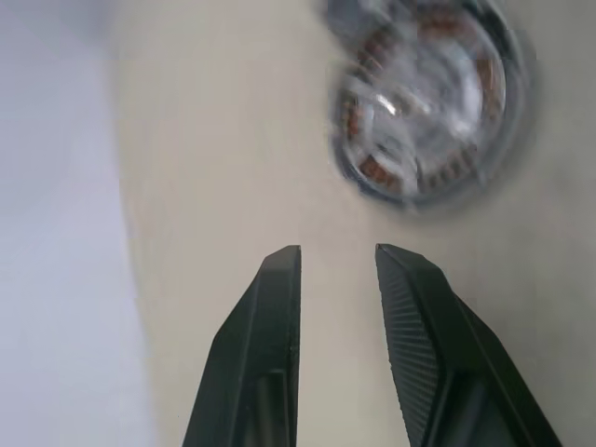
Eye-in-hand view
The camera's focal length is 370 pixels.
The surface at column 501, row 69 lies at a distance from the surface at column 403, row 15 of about 4.6 centimeters.
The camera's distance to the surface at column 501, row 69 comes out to 12.7 centimeters.
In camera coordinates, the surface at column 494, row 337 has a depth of 6.5 centimeters.
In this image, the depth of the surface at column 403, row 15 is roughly 14.7 centimeters.
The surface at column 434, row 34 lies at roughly 14.0 centimeters from the camera.
